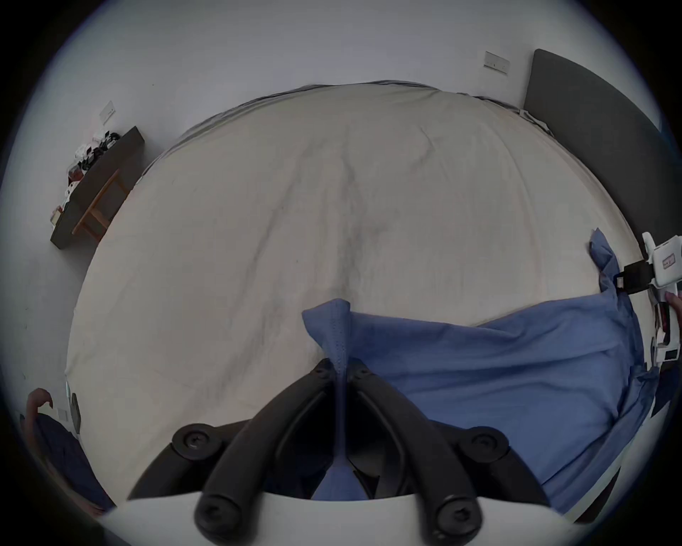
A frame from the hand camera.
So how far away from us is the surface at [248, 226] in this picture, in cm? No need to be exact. 23 cm.
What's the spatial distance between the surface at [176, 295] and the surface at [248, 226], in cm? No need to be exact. 13 cm.
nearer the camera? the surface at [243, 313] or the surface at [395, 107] The surface at [243, 313].
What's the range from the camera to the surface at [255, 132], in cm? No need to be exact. 40 cm.
